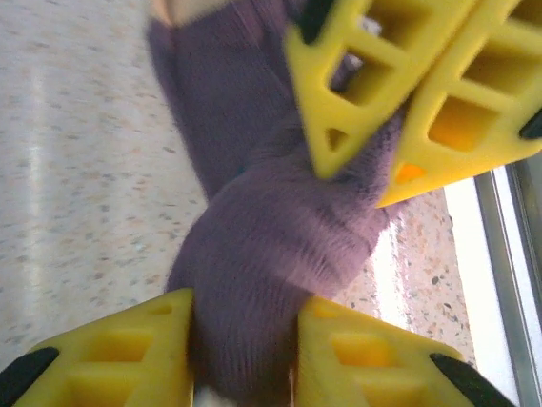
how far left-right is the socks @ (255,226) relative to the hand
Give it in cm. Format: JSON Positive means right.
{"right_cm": 0.3}

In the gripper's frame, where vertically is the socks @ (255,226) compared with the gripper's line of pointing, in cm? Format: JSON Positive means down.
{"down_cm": -2.8}

